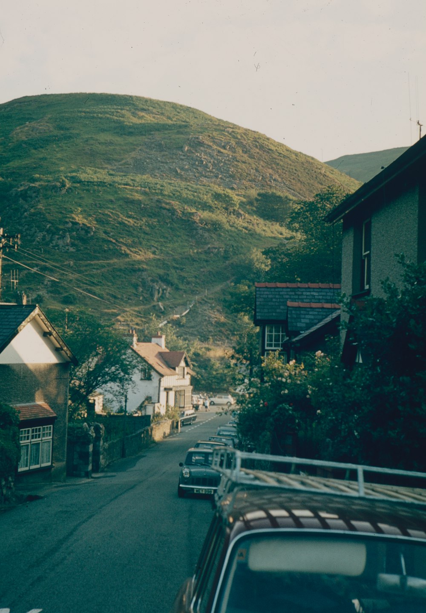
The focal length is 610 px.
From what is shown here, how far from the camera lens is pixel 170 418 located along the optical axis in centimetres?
5434

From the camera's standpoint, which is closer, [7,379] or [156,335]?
[7,379]

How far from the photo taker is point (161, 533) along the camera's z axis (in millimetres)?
12516

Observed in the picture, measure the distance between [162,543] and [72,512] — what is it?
209 inches

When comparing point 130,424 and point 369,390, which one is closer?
point 369,390

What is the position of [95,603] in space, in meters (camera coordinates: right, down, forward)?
(-1.49, 3.77, 7.74)

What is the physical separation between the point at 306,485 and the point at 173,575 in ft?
20.2

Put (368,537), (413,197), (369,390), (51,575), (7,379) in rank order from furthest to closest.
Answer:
(7,379) > (413,197) > (51,575) > (369,390) > (368,537)

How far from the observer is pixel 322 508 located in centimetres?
334

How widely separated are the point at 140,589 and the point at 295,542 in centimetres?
609

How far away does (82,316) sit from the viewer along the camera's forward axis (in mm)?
41344

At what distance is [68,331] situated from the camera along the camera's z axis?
40375 millimetres

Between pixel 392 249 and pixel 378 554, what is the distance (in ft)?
32.5

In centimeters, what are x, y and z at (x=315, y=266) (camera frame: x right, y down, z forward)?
(757, -296, 4519)

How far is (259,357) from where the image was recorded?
3231cm

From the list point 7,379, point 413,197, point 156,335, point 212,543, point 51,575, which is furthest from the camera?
point 156,335

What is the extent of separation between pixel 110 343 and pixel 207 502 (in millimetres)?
24237

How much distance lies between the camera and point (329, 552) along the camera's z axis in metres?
3.07

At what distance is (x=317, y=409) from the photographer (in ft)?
48.6

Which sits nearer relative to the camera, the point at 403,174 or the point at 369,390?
the point at 369,390

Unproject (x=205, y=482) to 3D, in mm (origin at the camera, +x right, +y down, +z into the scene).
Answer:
(-243, 5427, 18812)

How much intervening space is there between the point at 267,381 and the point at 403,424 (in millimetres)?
12124

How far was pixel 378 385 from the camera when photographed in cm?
745
